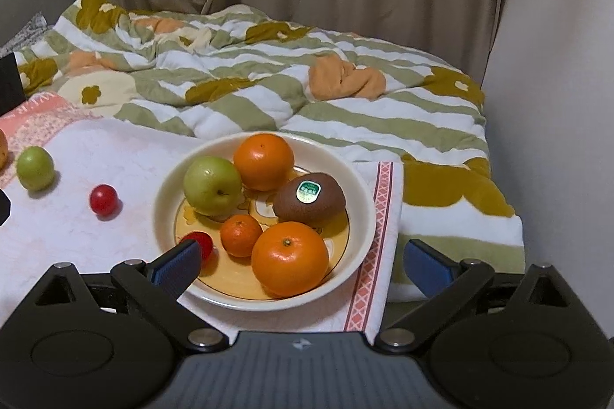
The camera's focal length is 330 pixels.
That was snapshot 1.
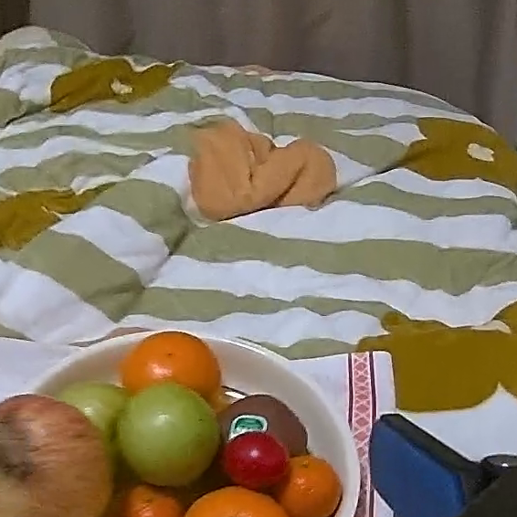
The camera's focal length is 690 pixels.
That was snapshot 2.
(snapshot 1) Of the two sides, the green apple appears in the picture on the left.
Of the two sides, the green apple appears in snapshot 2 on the left.
